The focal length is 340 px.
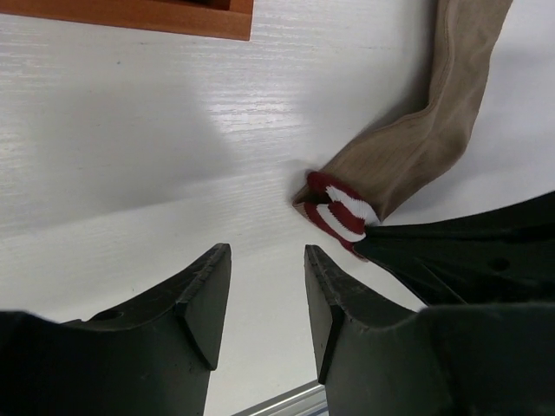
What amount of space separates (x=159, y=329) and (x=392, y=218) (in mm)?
221

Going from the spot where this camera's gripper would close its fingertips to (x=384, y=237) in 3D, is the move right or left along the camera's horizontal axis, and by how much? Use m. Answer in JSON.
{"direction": "right", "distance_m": 0.069}

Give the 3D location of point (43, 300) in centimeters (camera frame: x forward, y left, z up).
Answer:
(16.6, 11.7, -4.3)

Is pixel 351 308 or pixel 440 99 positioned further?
pixel 440 99

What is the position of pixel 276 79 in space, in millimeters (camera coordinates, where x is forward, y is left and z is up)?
(156, 2, 62)

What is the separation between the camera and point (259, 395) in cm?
31.6

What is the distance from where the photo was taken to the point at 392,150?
21.0 centimetres

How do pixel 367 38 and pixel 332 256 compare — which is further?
pixel 332 256

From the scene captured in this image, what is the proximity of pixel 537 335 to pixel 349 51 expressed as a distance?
0.160m

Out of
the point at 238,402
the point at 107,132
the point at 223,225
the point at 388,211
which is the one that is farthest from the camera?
the point at 238,402

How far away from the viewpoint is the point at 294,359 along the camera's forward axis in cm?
30.7

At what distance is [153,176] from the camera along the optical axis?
0.156m

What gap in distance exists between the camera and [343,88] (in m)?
0.174

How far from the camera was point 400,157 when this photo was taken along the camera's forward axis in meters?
0.215

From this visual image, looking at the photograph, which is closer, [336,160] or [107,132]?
[107,132]

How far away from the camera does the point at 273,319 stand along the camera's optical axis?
25.9 centimetres

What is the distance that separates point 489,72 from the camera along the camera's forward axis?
21.4 cm

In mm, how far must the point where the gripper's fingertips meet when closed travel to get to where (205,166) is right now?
51

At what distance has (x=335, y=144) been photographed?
192mm

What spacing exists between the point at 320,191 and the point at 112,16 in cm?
13.9

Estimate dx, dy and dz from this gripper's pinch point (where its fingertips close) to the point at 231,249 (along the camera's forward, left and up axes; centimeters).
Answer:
(5.2, 2.3, -0.5)

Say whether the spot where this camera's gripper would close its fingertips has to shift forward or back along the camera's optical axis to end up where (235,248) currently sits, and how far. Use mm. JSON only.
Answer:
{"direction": "forward", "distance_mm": 53}

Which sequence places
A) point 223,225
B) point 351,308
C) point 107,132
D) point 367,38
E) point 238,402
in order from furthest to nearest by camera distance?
point 238,402 → point 223,225 → point 367,38 → point 107,132 → point 351,308

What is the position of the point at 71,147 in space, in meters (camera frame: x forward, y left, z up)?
(0.134, 0.083, 0.026)

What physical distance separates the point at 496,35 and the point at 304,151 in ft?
0.429

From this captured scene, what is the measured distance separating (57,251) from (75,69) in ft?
0.272

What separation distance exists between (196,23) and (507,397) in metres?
0.097
